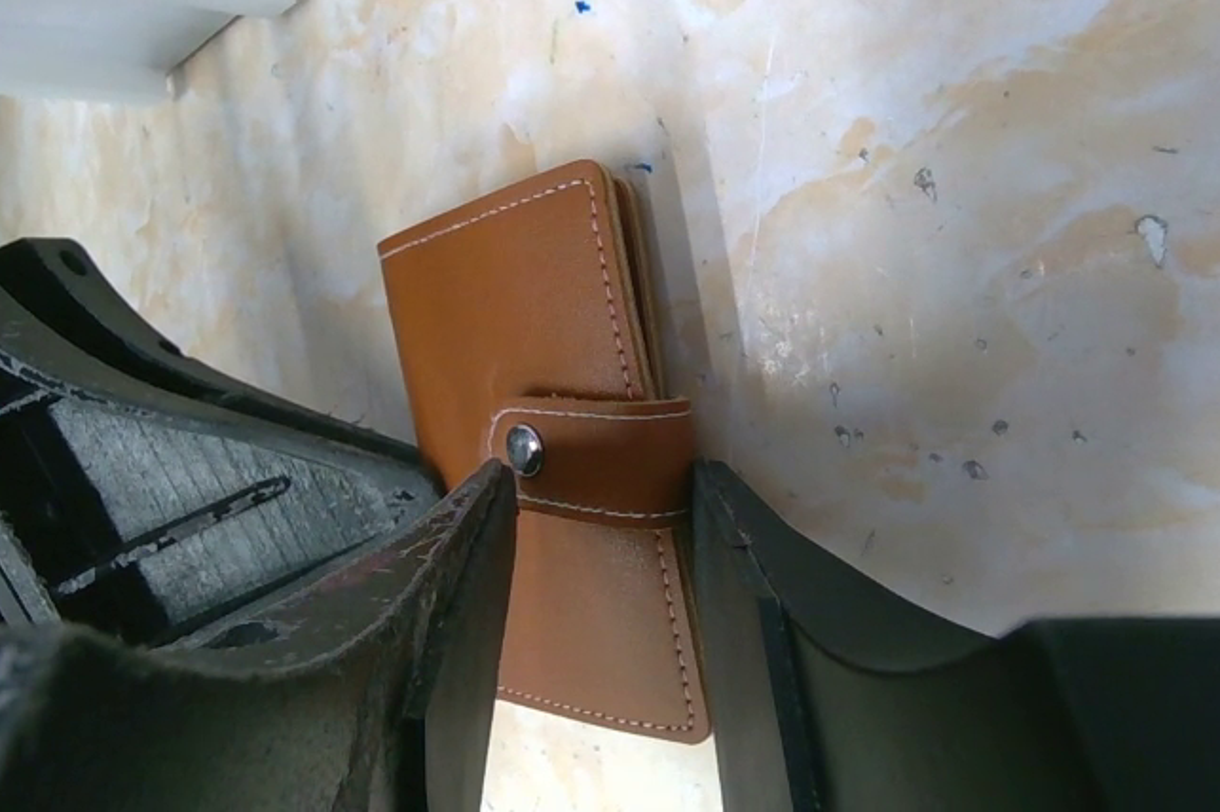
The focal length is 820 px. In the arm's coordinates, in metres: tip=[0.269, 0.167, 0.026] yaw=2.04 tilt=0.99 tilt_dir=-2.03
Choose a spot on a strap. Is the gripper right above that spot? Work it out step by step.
Strap: at (608, 480)
Going straight down, the gripper lands at: (606, 475)
Offset right in the picture ≈ 0.002 m
Offset up in the picture ≈ 0.000 m
Picture right, in the arm's axes = (cos(yaw), sin(yaw)) = (cos(2.04), sin(2.04)) = (-0.452, 0.892)
Picture up, in the arm's axes = (-sin(yaw), cos(yaw)) = (-0.892, -0.452)
Move = offset right · picture right + offset up · picture up = 0.002 · (-0.452, 0.892) + 0.000 · (-0.892, -0.452) = (-0.001, 0.002) m
Goal = tip + move = (0.269, 0.167) + (-0.001, 0.002) = (0.268, 0.169) m
Length of the move = √((-0.001)² + 0.002²) = 0.002 m
Lined up (within 0.02 m)? 0.002 < 0.02, so yes
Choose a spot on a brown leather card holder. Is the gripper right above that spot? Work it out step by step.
Brown leather card holder: at (518, 295)
Going straight down, the gripper lands at: (606, 475)
Offset right in the picture ≈ -0.022 m
Offset up in the picture ≈ 0.031 m
Picture right, in the arm's axes = (cos(yaw), sin(yaw)) = (cos(2.04), sin(2.04)) = (-0.452, 0.892)
Picture up, in the arm's axes = (-sin(yaw), cos(yaw)) = (-0.892, -0.452)
Move = offset right · picture right + offset up · picture up = -0.022 · (-0.452, 0.892) + 0.031 · (-0.892, -0.452) = (-0.018, -0.034) m
Goal = tip + move = (0.269, 0.167) + (-0.018, -0.034) = (0.251, 0.133) m
Length of the move = √((-0.018)² + (-0.034)²) = 0.038 m
Lined up (within 0.02 m)? 0.038 ≥ 0.02, so no
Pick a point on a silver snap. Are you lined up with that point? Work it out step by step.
Silver snap: at (524, 446)
Going straight down, the gripper lands at: (606, 475)
Offset right in the picture ≈ -0.016 m
Offset up in the picture ≈ 0.004 m
Picture right, in the arm's axes = (cos(yaw), sin(yaw)) = (cos(2.04), sin(2.04)) = (-0.452, 0.892)
Picture up, in the arm's axes = (-sin(yaw), cos(yaw)) = (-0.892, -0.452)
Move = offset right · picture right + offset up · picture up = -0.016 · (-0.452, 0.892) + 0.004 · (-0.892, -0.452) = (0.004, -0.016) m
Goal = tip + move = (0.269, 0.167) + (0.004, -0.016) = (0.273, 0.151) m
Length of the move = √(0.004² + (-0.016)²) = 0.016 m
Lined up (within 0.02 m)? 0.016 < 0.02, so yes
